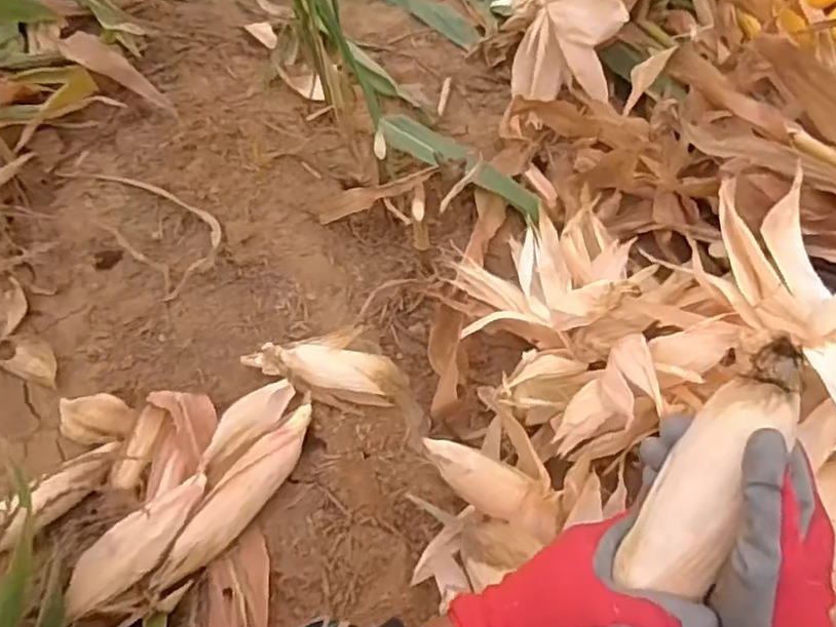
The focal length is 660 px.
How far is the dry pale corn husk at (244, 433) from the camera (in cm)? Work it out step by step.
Edges: (202, 470), (292, 384)
True span ≈ 16.3 cm
Span in the image = √((292 - 202)² + (470 - 384)²) = 124 px
Distance from the camera = focal length × true span / span in the image = 660 × 16.3 / 124 = 86.8 cm
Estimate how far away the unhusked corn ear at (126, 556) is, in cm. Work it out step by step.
Edges: (65, 603), (204, 491)
True span ≈ 21.3 cm
Span in the image = √((204 - 65)² + (603 - 491)²) = 179 px
Distance from the camera = focal length × true span / span in the image = 660 × 21.3 / 179 = 78.5 cm
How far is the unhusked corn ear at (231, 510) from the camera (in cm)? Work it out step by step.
Edges: (312, 408), (157, 595)
True span ≈ 30.7 cm
Span in the image = √((312 - 157)² + (595 - 408)²) = 243 px
Distance from the camera = focal length × true span / span in the image = 660 × 30.7 / 243 = 83.4 cm
